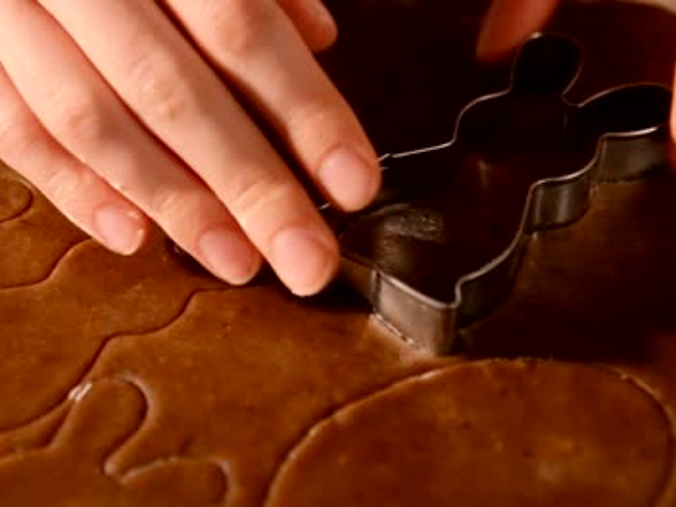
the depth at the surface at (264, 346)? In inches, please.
Maybe 12.1in.

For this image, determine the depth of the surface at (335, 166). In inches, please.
Somewhere near 11.9in.

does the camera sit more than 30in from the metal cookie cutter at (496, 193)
No

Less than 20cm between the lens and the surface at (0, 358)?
No

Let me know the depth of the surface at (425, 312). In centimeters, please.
About 29.9cm from the camera.

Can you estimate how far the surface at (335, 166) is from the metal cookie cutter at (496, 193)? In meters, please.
Roughly 0.044m.

